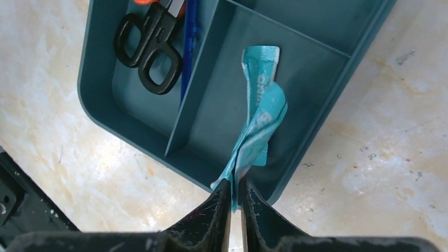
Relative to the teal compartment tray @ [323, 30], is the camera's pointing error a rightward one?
no
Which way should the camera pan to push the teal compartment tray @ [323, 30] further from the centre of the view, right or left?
left
